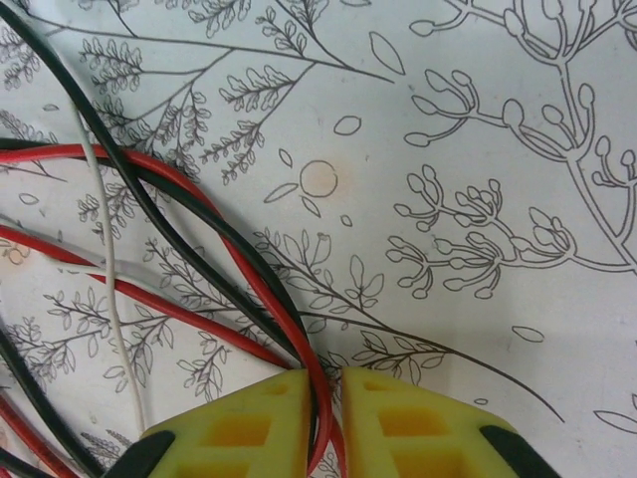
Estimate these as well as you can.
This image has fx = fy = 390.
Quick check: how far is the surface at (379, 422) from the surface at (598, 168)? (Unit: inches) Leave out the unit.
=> 2.6
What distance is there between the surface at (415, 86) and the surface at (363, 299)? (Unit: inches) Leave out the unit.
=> 2.0
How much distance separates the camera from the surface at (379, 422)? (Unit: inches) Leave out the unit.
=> 2.7
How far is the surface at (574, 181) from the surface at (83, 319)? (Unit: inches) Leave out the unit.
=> 5.2
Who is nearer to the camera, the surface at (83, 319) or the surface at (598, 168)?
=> surface at (598, 168)
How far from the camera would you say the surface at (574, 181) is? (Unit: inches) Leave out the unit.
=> 3.1
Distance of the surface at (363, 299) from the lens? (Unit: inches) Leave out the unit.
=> 3.7
